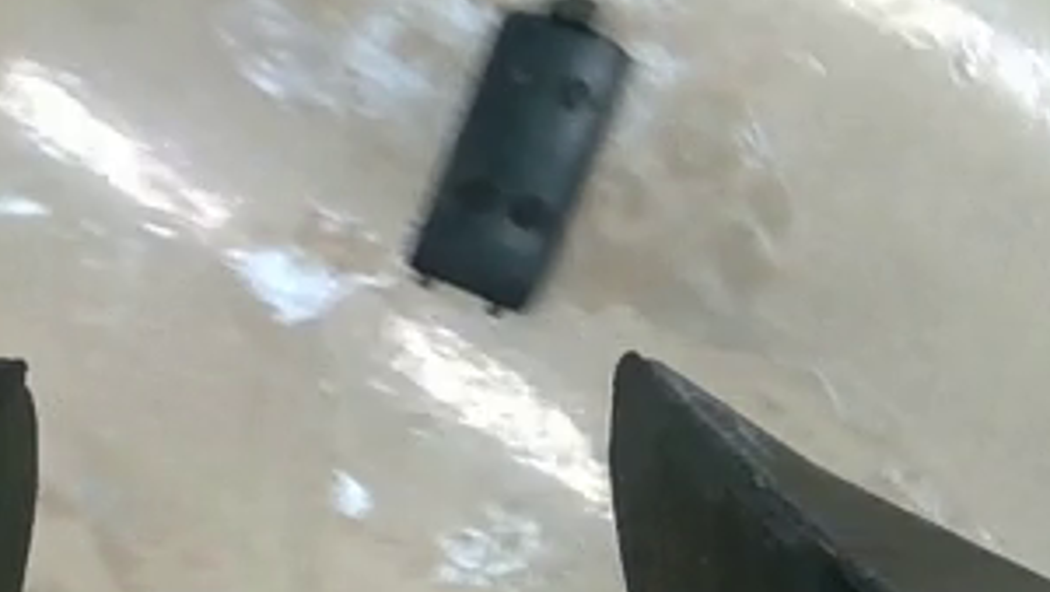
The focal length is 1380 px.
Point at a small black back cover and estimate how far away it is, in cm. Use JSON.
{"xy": [551, 82], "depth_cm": 27.1}
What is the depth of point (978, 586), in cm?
8.5
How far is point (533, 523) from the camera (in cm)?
28.6
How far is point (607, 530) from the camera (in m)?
0.283
